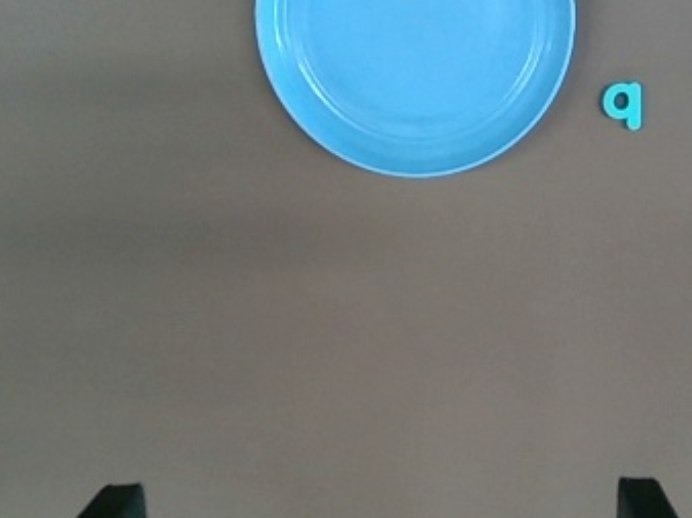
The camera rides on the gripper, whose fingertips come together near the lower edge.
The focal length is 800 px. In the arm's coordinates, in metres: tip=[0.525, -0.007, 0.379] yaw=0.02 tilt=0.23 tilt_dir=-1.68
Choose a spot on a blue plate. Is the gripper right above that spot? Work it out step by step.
Blue plate: at (418, 1)
Where the gripper would land: (436, 108)
Offset right in the picture ≈ -0.010 m
Offset up in the picture ≈ 0.070 m
Picture right, in the arm's axes = (cos(yaw), sin(yaw)) = (cos(0.02), sin(0.02)) = (1.000, 0.020)
Picture up, in the arm's axes = (-sin(yaw), cos(yaw)) = (-0.020, 1.000)
Move = offset right * picture right + offset up * picture up = -0.010 * (1.000, 0.020) + 0.070 * (-0.020, 1.000) = (-0.011, 0.070) m
Target = tip + move = (0.525, -0.007) + (-0.011, 0.070) = (0.514, 0.063) m
Length of the move = sqrt((-0.011)^2 + 0.070^2) = 0.071 m
Lined up (within 0.02 m)? 0.071 >= 0.02, so no
